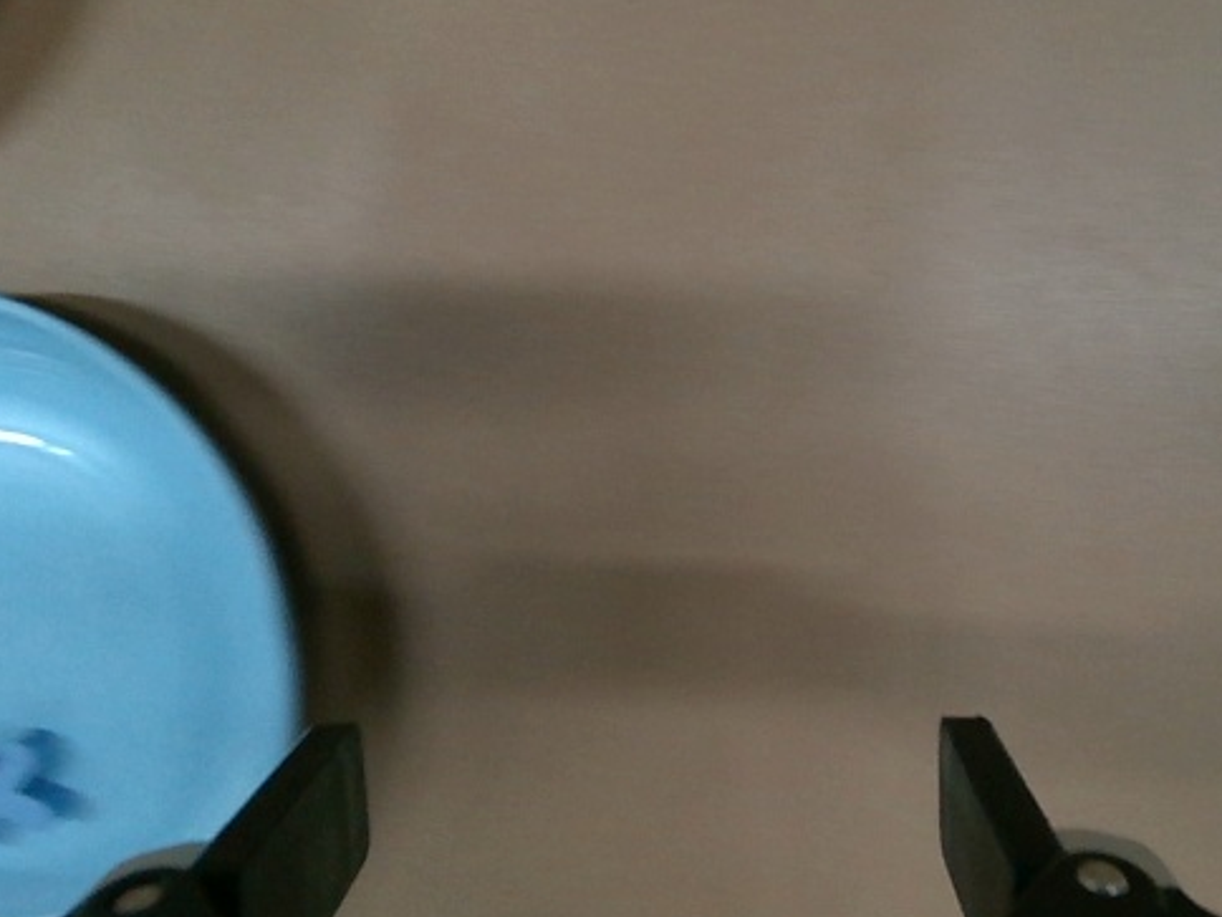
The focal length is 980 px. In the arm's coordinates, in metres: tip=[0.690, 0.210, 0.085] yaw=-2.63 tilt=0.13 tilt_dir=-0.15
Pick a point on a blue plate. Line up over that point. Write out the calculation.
Blue plate: at (102, 703)
Spot straight below the gripper: (708, 595)
Offset right in the picture ~ -0.165 m
Offset up in the picture ~ -0.031 m
Picture right, in the arm's axes = (cos(yaw), sin(yaw)) = (cos(-2.63), sin(-2.63)) = (-0.872, -0.490)
Picture up, in the arm's axes = (-sin(yaw), cos(yaw)) = (0.490, -0.872)
Move = offset right * picture right + offset up * picture up = -0.165 * (-0.872, -0.490) + (-0.031) * (0.490, -0.872) = (0.129, 0.108) m
Target = tip + move = (0.690, 0.210) + (0.129, 0.108) = (0.819, 0.318) m
Distance to move = sqrt(0.129**2 + 0.108**2) = 0.168 m
Lined up before moving (within 0.02 m)? 0.168 >= 0.02, so no
